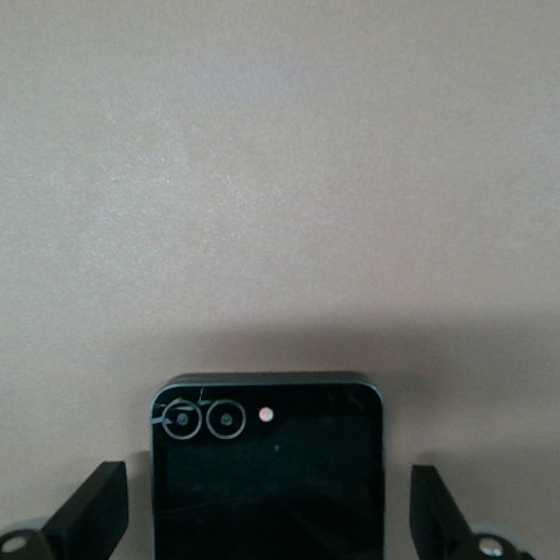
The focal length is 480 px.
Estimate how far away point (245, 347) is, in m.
0.16
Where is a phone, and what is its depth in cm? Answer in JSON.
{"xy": [270, 464], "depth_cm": 14.9}
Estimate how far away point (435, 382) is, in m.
0.16
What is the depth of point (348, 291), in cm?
16.1
